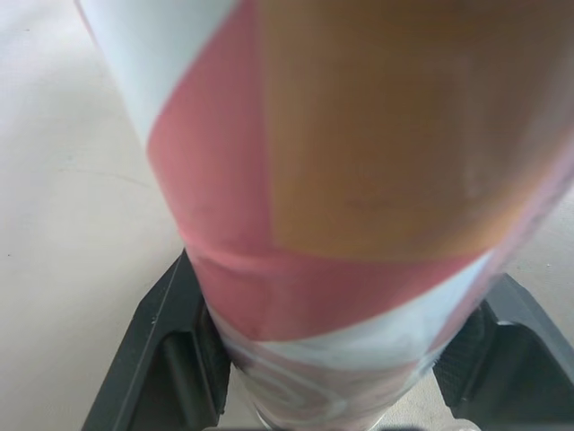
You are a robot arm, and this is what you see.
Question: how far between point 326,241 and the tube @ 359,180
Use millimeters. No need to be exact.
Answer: ~11 mm

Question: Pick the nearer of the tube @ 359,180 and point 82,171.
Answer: the tube @ 359,180

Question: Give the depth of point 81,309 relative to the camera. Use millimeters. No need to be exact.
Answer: ~100 mm

